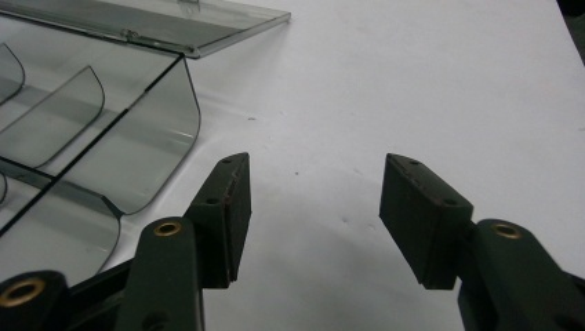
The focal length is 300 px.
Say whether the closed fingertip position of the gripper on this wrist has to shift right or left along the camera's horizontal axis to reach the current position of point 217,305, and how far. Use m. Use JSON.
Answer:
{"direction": "left", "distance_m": 0.035}

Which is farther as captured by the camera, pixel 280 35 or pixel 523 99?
pixel 280 35

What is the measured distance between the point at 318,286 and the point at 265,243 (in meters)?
0.026

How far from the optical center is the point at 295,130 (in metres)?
0.157

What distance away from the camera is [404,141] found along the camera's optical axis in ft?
0.500

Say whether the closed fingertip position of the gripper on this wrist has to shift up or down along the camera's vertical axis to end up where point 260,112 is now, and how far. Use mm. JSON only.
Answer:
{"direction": "up", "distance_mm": 36}

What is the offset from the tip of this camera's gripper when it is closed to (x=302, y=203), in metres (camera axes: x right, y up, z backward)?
(-0.004, -0.010, -0.018)

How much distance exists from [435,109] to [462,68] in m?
0.049

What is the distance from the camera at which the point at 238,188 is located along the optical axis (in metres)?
0.084

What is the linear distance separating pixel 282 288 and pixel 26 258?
0.077 meters

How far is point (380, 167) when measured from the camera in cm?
14.2

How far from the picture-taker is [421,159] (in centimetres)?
14.5

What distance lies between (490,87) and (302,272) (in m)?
0.159

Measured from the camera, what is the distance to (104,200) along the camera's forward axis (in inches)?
4.07

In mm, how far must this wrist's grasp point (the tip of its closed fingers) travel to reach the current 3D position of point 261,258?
36

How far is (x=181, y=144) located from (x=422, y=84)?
14.2 cm

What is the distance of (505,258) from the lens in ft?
0.181

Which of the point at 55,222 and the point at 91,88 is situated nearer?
the point at 55,222

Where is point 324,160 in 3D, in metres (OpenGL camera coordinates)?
(0.016, 0.002, -0.145)

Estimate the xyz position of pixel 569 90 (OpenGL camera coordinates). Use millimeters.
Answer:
(164, 44, -177)

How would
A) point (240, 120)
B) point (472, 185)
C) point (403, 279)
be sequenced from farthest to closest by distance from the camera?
point (240, 120) > point (472, 185) > point (403, 279)

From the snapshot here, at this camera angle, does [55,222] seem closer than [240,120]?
Yes

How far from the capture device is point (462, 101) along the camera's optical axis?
0.562ft

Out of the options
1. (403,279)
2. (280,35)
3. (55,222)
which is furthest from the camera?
(280,35)

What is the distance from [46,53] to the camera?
172mm

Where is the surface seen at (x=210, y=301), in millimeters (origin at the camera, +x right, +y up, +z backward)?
(-29, -48, -106)

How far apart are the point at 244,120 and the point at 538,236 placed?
0.142 m
